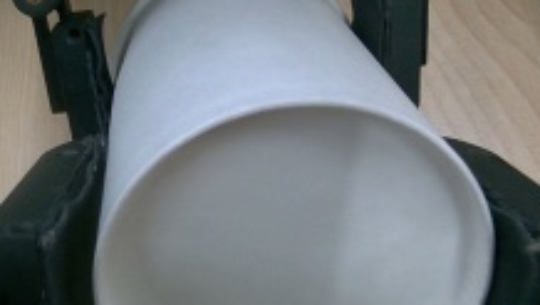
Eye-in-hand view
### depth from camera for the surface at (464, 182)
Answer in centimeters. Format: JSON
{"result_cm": 7.1}

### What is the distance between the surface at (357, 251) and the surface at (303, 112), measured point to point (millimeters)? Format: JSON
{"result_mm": 21}

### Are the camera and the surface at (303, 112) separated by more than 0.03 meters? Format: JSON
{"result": true}

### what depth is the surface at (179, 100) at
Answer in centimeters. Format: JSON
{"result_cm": 7.1}

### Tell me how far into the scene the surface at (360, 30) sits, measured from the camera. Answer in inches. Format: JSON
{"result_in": 4.9}

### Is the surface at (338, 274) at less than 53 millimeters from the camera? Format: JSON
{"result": false}

